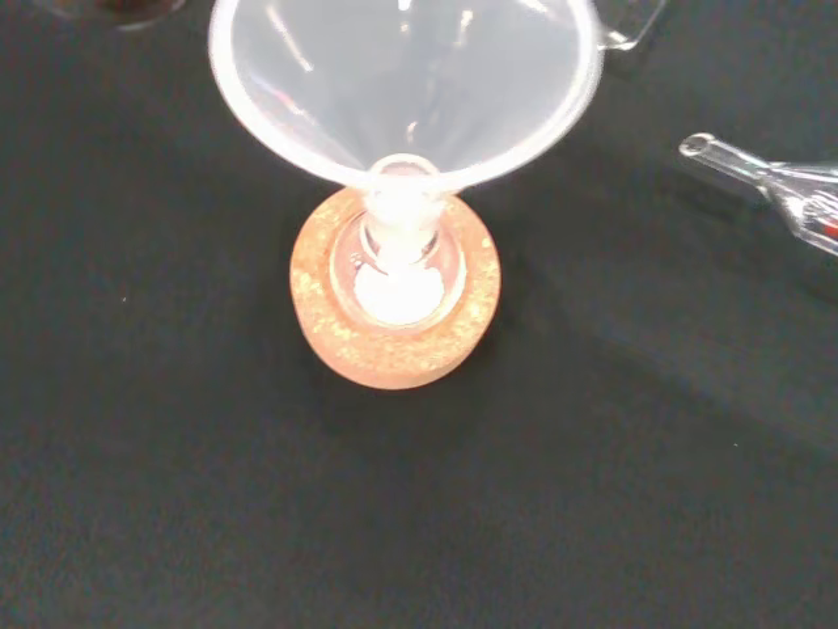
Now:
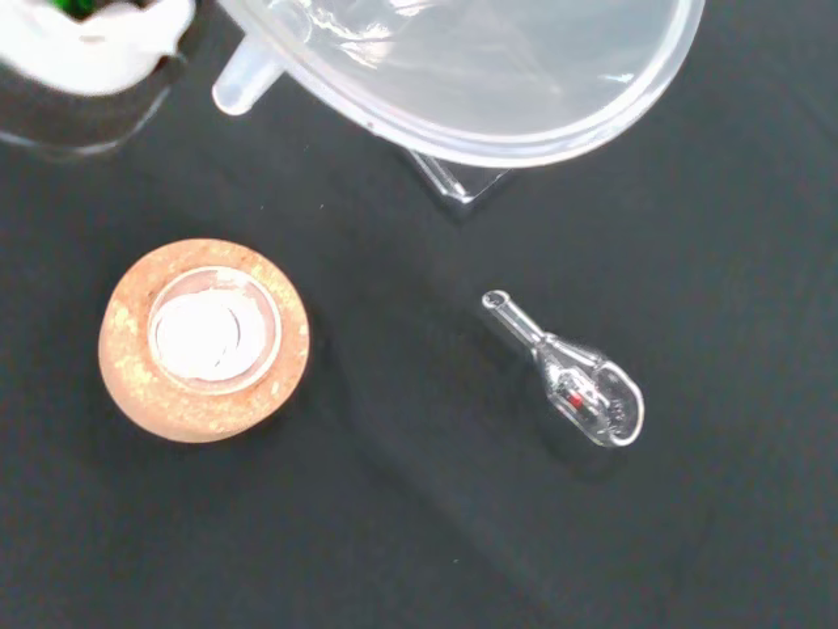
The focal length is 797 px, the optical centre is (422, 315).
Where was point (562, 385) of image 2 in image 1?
[810, 218]
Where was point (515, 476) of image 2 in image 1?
[778, 334]
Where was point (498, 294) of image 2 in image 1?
[697, 137]
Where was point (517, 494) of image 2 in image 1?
[787, 353]
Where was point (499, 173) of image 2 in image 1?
[659, 2]
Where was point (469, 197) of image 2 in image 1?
[631, 42]
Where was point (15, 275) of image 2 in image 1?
[203, 275]
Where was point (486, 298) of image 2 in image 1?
[684, 146]
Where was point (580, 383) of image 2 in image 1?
[831, 208]
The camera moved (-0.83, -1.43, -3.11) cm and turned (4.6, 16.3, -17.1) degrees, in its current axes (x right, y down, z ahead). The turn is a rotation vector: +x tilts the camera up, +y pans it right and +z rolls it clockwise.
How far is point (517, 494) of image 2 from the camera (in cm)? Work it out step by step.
In image 1: (787, 353)
Lens distortion: small
Without the rotation = (787, 353) rotated by (-4.6, -16.3, 17.1) degrees = (510, 478)
Disparity in y = 478 - 494 = -16 px
Pixels from centre = 478 - 315 = 163 px
Depth = (focal length * move down - pixels from centre * move ahead) / disparity = (797 * (-1.43) - 163 * (-3.11)) / (-16) = (-1139.71 - (-506.93)) / (-16) = -632.78 / (-16) = 39.5 cm
